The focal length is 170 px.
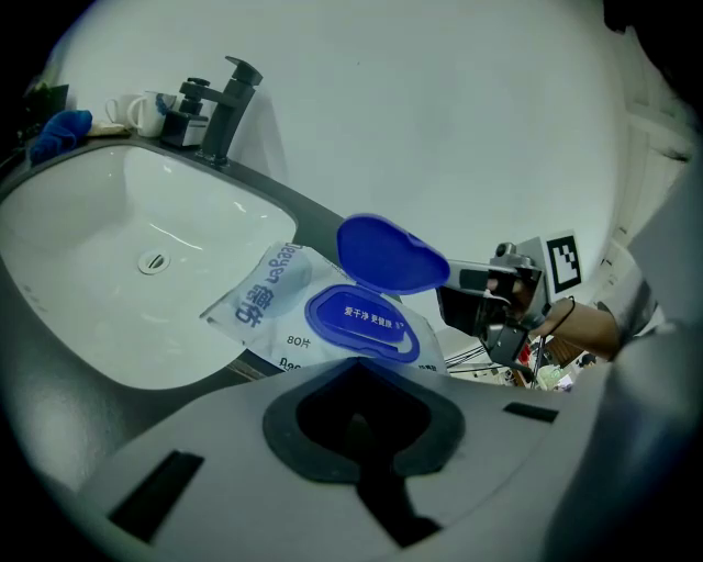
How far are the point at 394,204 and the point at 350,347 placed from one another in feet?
1.183

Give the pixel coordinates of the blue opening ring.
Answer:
[361, 322]

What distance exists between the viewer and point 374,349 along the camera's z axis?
0.120m

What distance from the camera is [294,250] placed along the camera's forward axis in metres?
0.138

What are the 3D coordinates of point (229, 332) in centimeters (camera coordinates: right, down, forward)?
(-6.9, 2.9, 7.8)

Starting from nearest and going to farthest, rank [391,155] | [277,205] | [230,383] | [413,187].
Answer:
[230,383] < [277,205] < [391,155] < [413,187]

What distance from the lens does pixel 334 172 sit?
1.022 feet

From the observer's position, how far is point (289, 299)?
0.108 meters

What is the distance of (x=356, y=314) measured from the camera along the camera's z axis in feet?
0.422

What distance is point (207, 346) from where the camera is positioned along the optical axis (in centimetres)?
7.5

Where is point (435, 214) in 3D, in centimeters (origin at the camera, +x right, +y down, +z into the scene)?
(21.5, -17.2, 39.1)

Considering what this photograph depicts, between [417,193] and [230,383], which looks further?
[417,193]

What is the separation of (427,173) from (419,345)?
0.370m

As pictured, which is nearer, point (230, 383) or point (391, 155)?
point (230, 383)

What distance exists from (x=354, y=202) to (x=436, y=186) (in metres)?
0.204

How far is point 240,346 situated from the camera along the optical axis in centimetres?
8.2

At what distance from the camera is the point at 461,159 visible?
0.977ft

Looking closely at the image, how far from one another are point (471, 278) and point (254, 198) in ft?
1.058
